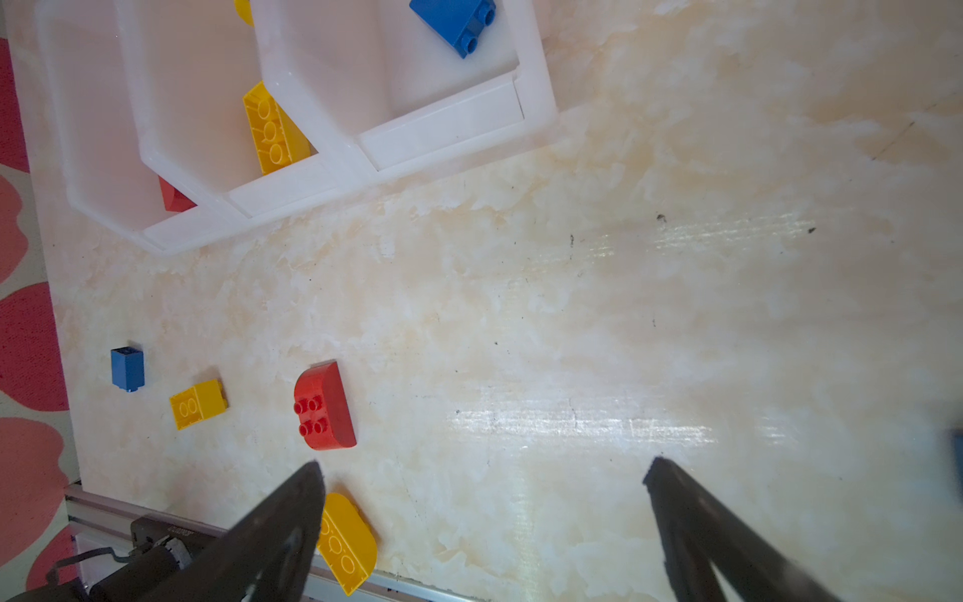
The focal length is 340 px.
Are my fingertips within 100 mm of the yellow brick near x=202, y=402?
nope

